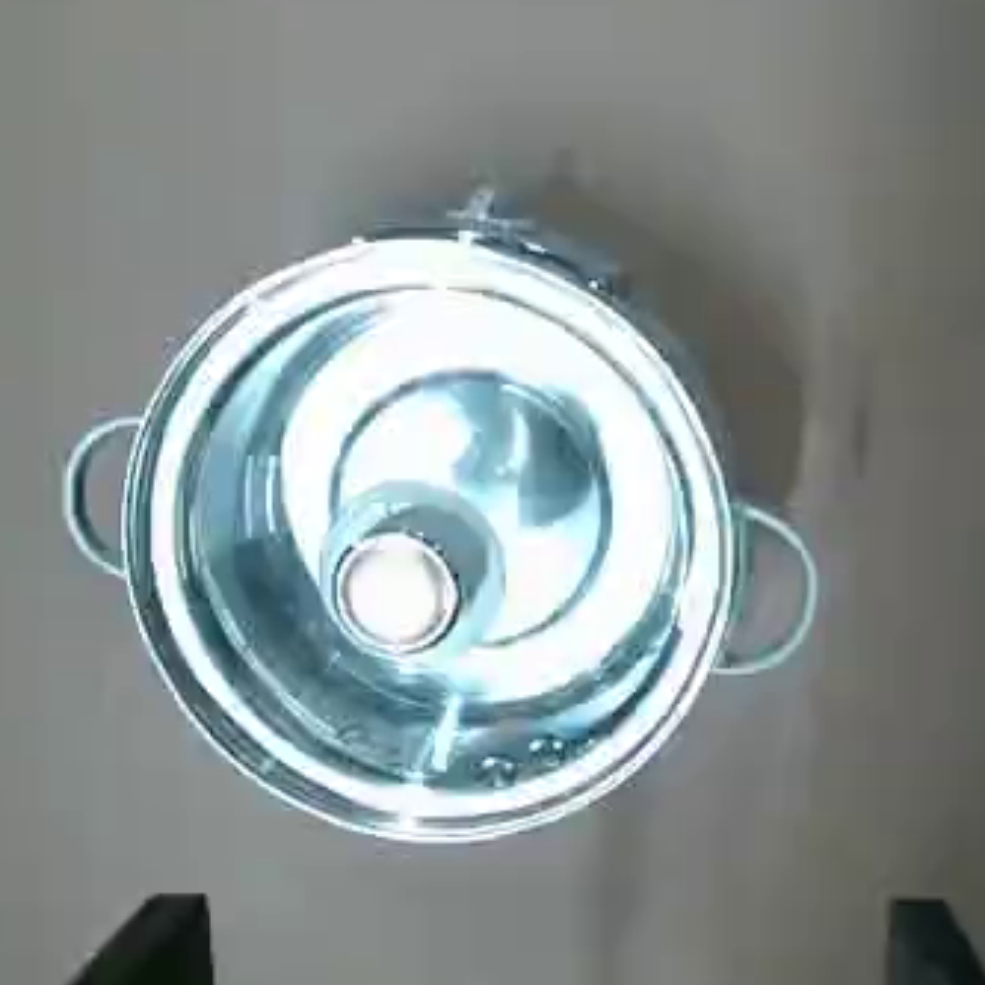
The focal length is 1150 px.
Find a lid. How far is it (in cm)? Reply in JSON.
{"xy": [430, 554], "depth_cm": 40.0}
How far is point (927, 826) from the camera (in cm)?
60.9
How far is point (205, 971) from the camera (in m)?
0.14
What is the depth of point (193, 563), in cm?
47.0
